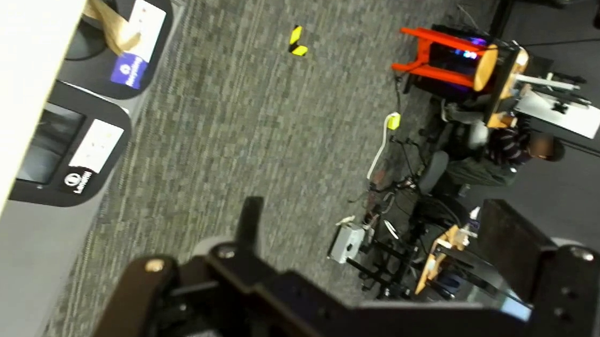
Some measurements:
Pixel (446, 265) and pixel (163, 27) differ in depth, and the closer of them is pixel (163, 27).
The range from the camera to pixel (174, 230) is 7 feet.
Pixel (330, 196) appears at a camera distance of 10 feet.
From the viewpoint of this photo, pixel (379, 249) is 13 feet away.
